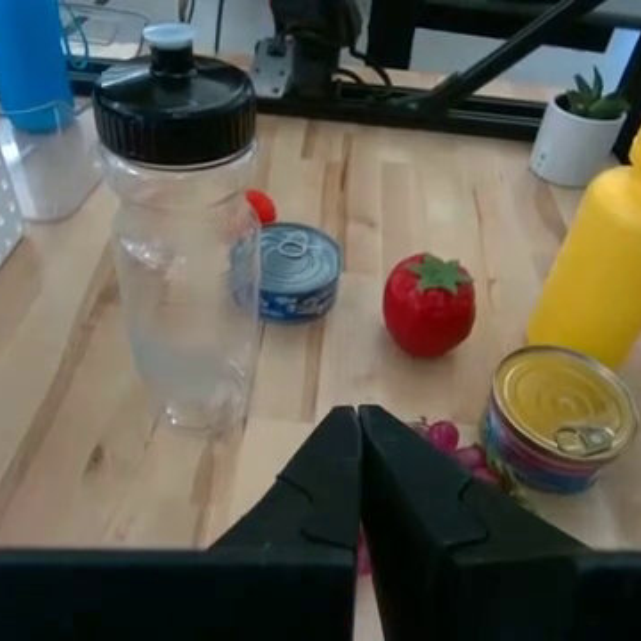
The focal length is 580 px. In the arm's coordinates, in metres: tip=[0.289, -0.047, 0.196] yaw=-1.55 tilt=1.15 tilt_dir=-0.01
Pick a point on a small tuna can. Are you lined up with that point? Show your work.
Small tuna can: at (559, 419)
Where the gripper would land if lowered vertically: below the image
Error right in the image ≈ 0.151 m
Error up in the image ≈ 0.138 m
Image right, in the arm's axes = (cos(yaw), sin(yaw)) = (cos(-1.55), sin(-1.55)) = (0.021, -1.000)
Image up, in the arm's axes = (-sin(yaw), cos(yaw)) = (1.000, 0.021)
Move = error right × image right + error up × image up = 0.151 × (0.021, -1.000) + 0.138 × (1.000, 0.021) = (0.141, -0.148) m
Goal = tip + move = (0.289, -0.047) + (0.141, -0.148) = (0.430, -0.195) m
Length of the move = √(0.141² + (-0.148)²) = 0.204 m
Lined up (within 0.02 m)? 0.204 ≥ 0.02, so no
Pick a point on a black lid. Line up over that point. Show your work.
Black lid: at (177, 107)
Where the gripper would land if lowered vertically: below the image
Error right in the image ≈ -0.058 m
Error up in the image ≈ 0.148 m
Image right, in the arm's axes = (cos(yaw), sin(yaw)) = (cos(-1.55), sin(-1.55)) = (0.021, -1.000)
Image up, in the arm's axes = (-sin(yaw), cos(yaw)) = (1.000, 0.021)
Move = error right × image right + error up × image up = -0.058 × (0.021, -1.000) + 0.148 × (1.000, 0.021) = (0.147, 0.061) m
Goal = tip + move = (0.289, -0.047) + (0.147, 0.061) = (0.436, 0.014) m
Length of the move = √(0.147² + 0.061²) = 0.159 m
Lined up before moving (within 0.02 m)? 0.159 ≥ 0.02, so no
